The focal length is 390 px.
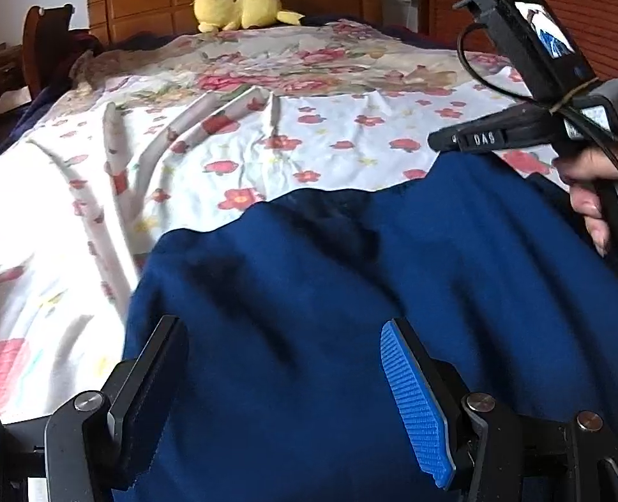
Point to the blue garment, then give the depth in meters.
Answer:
(352, 333), 0.171 meters

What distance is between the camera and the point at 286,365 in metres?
0.157

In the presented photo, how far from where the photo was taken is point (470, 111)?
0.543m

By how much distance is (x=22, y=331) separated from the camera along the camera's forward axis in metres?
0.171

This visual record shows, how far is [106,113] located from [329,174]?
0.401m

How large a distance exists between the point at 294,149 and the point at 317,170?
0.052 meters

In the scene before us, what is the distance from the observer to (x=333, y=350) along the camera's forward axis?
0.164 meters

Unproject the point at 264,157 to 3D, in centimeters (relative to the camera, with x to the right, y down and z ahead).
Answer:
(-4.3, -9.2, 38.4)

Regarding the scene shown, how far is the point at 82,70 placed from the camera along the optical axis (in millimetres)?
980

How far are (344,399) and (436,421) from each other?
7.8cm

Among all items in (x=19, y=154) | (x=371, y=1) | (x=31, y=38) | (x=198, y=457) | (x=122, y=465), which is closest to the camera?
(x=122, y=465)

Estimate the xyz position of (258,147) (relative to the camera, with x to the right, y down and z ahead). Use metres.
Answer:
(-0.052, -0.107, 0.403)

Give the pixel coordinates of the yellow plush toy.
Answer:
(243, 4)

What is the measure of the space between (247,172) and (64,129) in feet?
1.263

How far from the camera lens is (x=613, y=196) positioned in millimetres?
186

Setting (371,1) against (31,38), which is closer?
(31,38)

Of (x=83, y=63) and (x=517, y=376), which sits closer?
(x=517, y=376)

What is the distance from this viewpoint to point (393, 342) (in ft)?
0.348

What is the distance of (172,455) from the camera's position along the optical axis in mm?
122
